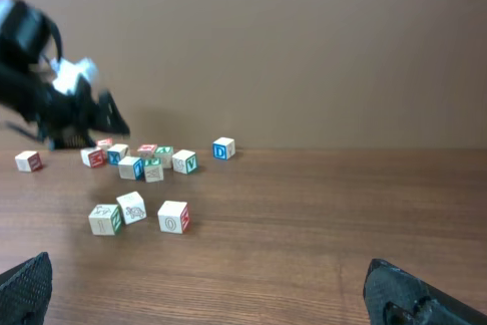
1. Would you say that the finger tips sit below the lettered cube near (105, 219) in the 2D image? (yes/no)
yes
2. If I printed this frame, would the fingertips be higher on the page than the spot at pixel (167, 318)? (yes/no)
yes
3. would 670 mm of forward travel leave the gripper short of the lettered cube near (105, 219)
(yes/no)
no
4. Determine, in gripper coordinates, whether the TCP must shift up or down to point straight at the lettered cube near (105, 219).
down
